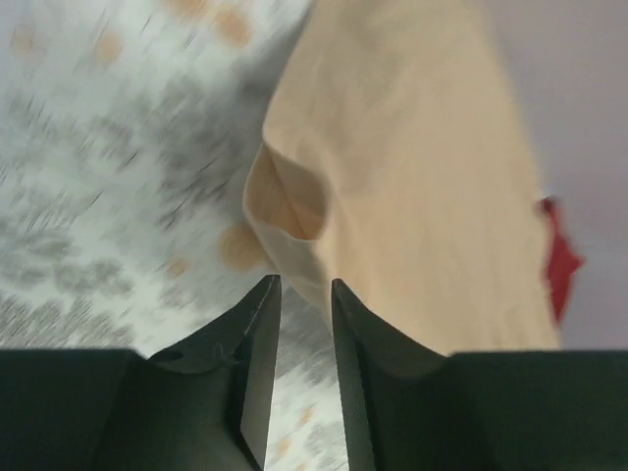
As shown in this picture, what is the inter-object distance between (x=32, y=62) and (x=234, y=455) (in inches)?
8.94

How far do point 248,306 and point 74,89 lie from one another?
18.6cm

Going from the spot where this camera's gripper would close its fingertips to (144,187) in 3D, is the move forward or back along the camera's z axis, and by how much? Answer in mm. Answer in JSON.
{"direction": "forward", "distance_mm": 96}

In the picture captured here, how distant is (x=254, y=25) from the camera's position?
0.28 metres

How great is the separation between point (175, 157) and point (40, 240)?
0.09 metres

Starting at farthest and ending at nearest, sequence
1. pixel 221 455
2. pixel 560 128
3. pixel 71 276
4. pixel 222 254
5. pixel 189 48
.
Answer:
1. pixel 560 128
2. pixel 222 254
3. pixel 189 48
4. pixel 71 276
5. pixel 221 455

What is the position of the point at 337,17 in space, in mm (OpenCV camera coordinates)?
(26, -187, 321)

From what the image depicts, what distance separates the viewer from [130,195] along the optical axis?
0.24 meters

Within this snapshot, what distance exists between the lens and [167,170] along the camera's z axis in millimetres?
254

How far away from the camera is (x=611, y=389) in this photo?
0.102ft

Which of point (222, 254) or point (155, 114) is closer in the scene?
point (155, 114)

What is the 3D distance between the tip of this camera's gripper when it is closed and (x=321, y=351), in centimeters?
23.8

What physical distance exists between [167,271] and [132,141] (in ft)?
0.29

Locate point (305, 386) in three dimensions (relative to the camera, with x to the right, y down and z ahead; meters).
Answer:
(-0.001, 0.139, 0.363)

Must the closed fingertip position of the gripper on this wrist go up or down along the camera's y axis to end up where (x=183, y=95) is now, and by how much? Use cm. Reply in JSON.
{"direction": "up", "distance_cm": 11.3}

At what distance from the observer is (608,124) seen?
20.01 inches

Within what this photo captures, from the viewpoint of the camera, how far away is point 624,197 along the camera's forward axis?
2.041 feet

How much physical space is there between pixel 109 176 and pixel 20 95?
58 millimetres

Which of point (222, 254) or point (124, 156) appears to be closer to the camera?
point (124, 156)

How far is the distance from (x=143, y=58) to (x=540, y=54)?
46.2 centimetres

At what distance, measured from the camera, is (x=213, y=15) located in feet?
0.85

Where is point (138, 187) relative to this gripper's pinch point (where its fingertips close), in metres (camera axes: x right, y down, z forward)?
(-0.105, -0.051, 0.094)

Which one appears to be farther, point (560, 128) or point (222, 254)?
point (560, 128)

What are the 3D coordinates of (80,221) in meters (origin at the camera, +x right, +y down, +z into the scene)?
(-0.133, -0.011, 0.225)

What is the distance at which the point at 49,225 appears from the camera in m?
0.21

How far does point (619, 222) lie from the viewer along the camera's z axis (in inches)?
27.10

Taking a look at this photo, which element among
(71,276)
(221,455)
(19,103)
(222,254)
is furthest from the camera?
(222,254)
